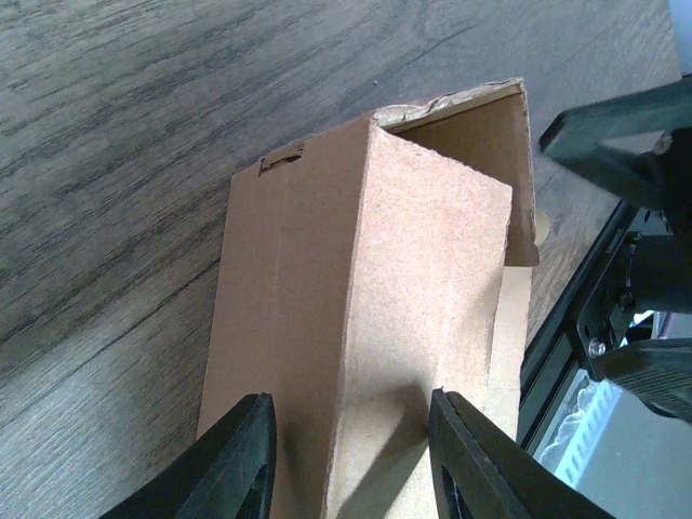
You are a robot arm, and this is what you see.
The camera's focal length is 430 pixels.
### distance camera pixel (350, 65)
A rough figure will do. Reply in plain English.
Pixel (350, 65) has a depth from the camera of 19 centimetres.

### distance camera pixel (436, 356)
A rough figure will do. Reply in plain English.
Pixel (436, 356) has a depth from the camera of 10 centimetres.

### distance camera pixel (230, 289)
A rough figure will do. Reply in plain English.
Pixel (230, 289) has a depth from the camera of 14 centimetres.

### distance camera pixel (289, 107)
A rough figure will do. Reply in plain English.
Pixel (289, 107) has a depth from the camera of 17 centimetres.

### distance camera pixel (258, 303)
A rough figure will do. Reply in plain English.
Pixel (258, 303) has a depth from the camera of 12 centimetres.

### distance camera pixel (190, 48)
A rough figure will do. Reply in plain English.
Pixel (190, 48) has a depth from the camera of 15 centimetres.

